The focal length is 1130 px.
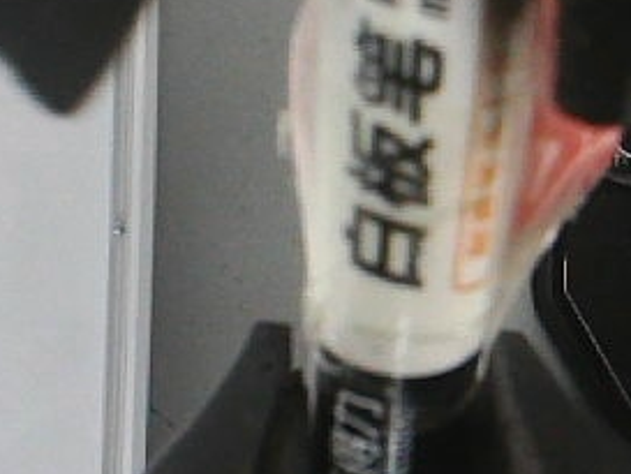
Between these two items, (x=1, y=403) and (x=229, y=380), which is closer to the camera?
(x=229, y=380)

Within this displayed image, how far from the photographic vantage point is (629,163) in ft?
3.021

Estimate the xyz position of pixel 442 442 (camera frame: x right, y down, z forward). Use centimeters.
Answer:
(1.2, 1.9, 10.4)

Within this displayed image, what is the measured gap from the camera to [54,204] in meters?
0.364

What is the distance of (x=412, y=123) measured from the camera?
85 mm

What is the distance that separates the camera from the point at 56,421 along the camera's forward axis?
1.217 feet

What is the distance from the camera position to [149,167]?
399mm

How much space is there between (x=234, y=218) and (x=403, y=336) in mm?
883

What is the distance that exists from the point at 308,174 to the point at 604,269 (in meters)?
0.912

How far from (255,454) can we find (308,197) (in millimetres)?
22

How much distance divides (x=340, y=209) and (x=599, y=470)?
0.029 m

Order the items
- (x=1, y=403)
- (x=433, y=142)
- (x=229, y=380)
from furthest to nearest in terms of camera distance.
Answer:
1. (x=1, y=403)
2. (x=229, y=380)
3. (x=433, y=142)

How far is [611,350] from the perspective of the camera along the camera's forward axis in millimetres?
977

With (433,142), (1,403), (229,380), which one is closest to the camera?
(433,142)

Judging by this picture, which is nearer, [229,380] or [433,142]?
[433,142]

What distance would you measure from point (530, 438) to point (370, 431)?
1.5 cm

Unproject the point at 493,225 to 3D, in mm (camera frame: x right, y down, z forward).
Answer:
(15, -1, 92)

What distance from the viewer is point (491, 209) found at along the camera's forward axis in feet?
0.297

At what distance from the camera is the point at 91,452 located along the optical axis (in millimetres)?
383

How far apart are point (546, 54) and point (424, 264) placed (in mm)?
20

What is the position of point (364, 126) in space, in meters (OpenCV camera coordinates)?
(0.004, -0.008, 0.086)

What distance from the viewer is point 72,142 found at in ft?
1.212
